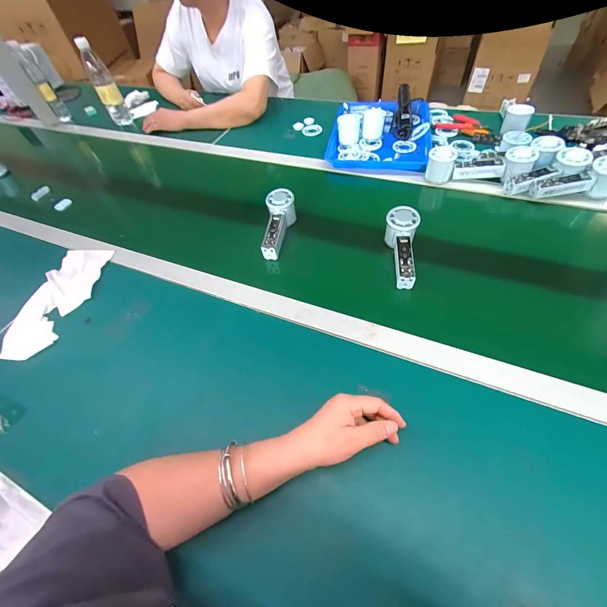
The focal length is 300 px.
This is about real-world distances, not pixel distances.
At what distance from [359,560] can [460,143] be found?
858mm

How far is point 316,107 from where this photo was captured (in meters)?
0.927

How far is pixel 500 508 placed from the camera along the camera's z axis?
323 millimetres

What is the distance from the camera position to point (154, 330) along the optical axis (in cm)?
51.0

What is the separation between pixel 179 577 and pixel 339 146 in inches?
34.01

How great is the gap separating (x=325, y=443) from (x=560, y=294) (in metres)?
0.535

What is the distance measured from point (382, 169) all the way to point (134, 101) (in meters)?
1.053

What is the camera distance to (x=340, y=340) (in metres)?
0.457

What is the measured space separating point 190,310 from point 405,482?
413 millimetres

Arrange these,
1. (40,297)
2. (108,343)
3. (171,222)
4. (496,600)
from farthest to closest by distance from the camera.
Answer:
(171,222) > (40,297) > (108,343) > (496,600)

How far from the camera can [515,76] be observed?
2.056 metres

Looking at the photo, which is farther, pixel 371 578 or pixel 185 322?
pixel 185 322

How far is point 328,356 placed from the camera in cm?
45.7

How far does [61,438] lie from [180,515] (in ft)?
0.755

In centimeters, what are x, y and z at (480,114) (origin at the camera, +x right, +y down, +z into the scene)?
(48.0, -51.3, 80.6)

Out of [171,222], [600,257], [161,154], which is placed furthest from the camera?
[171,222]

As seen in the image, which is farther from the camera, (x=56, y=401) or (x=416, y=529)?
(x=56, y=401)

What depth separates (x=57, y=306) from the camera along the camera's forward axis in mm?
549

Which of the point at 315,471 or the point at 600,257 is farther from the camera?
the point at 600,257

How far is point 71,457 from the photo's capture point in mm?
394

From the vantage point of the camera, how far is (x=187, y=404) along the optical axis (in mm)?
440

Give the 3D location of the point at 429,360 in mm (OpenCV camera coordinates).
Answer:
(181, 82, 427)

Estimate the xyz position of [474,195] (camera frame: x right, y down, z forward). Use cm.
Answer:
(38.8, -24.6, 67.4)
